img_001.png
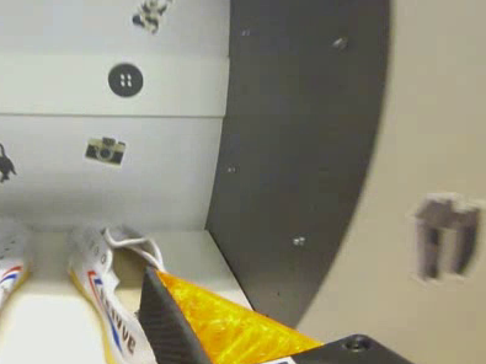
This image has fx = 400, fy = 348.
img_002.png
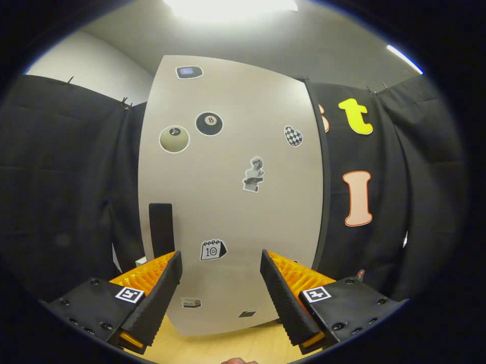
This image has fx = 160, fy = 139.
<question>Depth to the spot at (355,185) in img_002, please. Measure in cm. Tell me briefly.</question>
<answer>About 67.4 centimeters from the camera.</answer>
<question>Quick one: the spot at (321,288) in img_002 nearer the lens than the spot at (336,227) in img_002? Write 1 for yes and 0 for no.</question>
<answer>1</answer>
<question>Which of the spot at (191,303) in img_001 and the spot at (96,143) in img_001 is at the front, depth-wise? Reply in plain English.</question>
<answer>The spot at (191,303) in img_001, by the look of it.</answer>
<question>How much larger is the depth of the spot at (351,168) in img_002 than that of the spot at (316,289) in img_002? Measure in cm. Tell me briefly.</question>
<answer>Approximately 61.7 centimeters.</answer>
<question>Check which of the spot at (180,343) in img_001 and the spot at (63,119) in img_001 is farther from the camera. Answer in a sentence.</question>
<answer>The spot at (63,119) in img_001 is the more distant one.</answer>
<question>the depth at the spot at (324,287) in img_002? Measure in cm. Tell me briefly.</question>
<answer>7.0 centimeters from the camera.</answer>
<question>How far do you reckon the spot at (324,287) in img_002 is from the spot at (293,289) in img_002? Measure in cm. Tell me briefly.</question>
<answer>About 2.1 centimeters.</answer>
